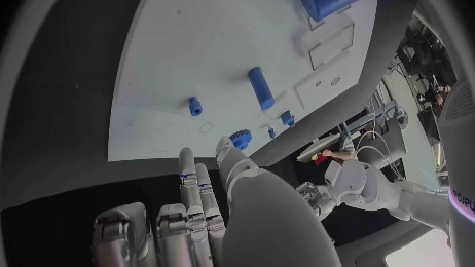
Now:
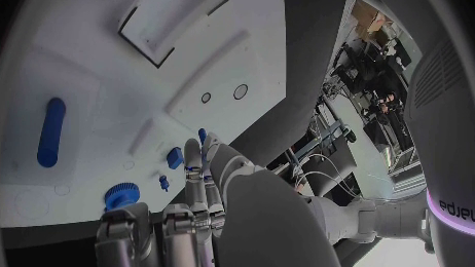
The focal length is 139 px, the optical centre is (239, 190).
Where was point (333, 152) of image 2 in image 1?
[385, 132]
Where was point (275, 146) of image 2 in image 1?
[338, 117]
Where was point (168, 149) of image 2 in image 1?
[283, 111]
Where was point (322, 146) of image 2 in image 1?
[375, 123]
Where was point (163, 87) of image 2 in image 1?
[301, 74]
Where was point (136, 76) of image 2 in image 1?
[293, 65]
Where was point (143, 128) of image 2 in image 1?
[279, 95]
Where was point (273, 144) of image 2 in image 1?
[337, 116]
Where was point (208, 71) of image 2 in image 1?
[325, 69]
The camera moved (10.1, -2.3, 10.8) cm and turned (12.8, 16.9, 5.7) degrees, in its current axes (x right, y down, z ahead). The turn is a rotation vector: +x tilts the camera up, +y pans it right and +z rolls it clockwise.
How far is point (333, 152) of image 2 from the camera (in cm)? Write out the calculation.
Same point in image 1: (385, 132)
Lens distortion: too large to triangulate
Depth by eye ≈ 132.2 cm
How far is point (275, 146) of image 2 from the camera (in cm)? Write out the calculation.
Same point in image 1: (338, 117)
Lens distortion: too large to triangulate
Depth by eye ≈ 51.8 cm
